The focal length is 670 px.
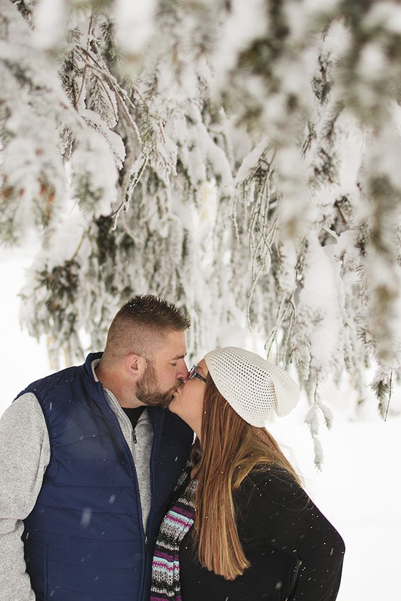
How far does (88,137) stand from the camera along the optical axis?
2.98 feet

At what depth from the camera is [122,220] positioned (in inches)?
139

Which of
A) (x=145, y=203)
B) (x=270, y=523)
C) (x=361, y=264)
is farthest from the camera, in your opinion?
(x=145, y=203)

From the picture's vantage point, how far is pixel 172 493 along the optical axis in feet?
6.66

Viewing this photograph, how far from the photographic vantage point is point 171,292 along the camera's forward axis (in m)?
3.82

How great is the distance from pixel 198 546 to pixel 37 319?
2205 mm

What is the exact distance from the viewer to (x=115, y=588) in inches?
74.8

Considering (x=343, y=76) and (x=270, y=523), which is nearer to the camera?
(x=343, y=76)

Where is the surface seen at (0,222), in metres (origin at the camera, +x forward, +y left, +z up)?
(0.82, 0.25, 0.10)

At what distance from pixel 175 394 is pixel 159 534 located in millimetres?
394

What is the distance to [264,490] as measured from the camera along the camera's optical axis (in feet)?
5.82

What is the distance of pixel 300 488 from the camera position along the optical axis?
1786mm

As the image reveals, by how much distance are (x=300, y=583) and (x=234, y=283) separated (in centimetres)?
264

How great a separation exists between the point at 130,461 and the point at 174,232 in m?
1.98

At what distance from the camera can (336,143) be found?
1020 mm

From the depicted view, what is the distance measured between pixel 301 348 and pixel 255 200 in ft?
1.48

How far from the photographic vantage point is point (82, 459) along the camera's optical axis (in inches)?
75.1

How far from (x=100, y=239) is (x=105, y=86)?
2.32 metres

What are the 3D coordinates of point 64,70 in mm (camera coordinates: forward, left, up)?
(1441, 292, 495)

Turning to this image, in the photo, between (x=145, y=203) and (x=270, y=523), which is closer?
(x=270, y=523)

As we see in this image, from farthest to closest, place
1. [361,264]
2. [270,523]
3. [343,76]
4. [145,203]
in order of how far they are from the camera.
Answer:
[145,203] > [270,523] > [361,264] > [343,76]

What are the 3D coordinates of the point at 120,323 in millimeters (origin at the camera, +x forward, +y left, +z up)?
(2108, 252, -71)
